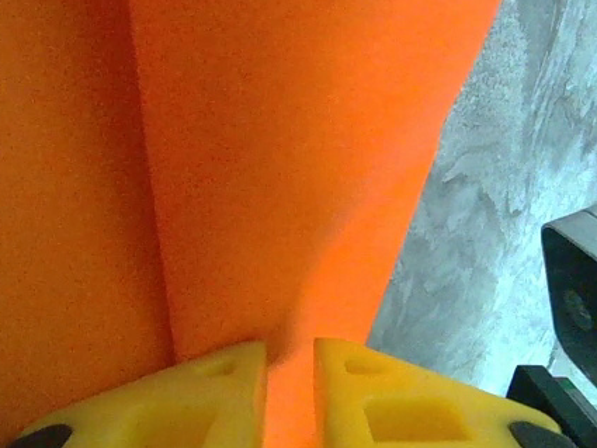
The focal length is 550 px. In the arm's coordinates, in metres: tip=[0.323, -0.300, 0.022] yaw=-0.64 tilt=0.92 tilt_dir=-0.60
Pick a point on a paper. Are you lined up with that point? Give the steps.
Paper: at (285, 106)
Where the gripper would land if lowered vertically: (278, 365)
Gap right in the image ~ 0.002 m
Gap up in the image ~ 0.046 m
Image right, in the arm's axes = (cos(yaw), sin(yaw)) = (cos(-0.64), sin(-0.64)) = (0.802, -0.597)
Image up, in the arm's axes = (-sin(yaw), cos(yaw)) = (0.597, 0.802)
Move = gap right * image right + gap up * image up = 0.002 * (0.802, -0.597) + 0.046 * (0.597, 0.802) = (0.029, 0.036) m
Goal = tip + move = (0.323, -0.300) + (0.029, 0.036) = (0.352, -0.264) m
Length of the move = sqrt(0.029**2 + 0.036**2) = 0.046 m
Lined up (within 0.02 m)? 0.046 >= 0.02, so no
